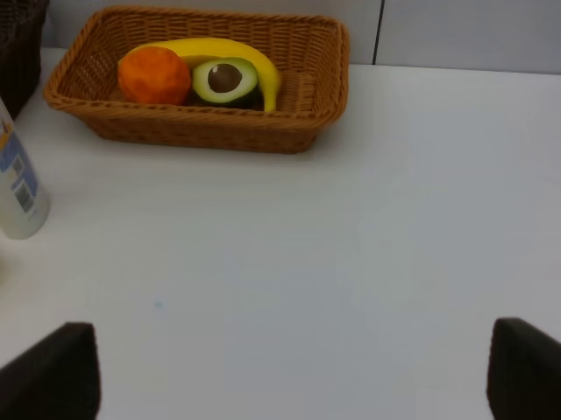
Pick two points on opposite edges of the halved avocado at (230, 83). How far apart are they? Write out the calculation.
True span ≈ 7.2 cm
Opposite edges: (193, 83), (258, 83)
Apparent span = 258 - 193 = 65 px
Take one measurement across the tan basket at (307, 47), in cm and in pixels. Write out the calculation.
True span ≈ 29.9 cm
Opposite edges: (55, 70), (347, 87)
Apparent span = √((347 - 55)² + (87 - 70)²) = 292 px
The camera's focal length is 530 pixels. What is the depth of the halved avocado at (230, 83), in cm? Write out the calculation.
Depth = focal length · true span / apparent span = 530 · 7.2 / 65 = 58.7 cm
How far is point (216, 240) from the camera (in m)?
0.48
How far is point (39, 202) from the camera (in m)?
0.48
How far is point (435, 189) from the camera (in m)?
0.53
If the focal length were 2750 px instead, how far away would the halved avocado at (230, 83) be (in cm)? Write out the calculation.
Depth = focal length · true span / apparent span = 2750 · 7.2 / 65 = 304.6 cm
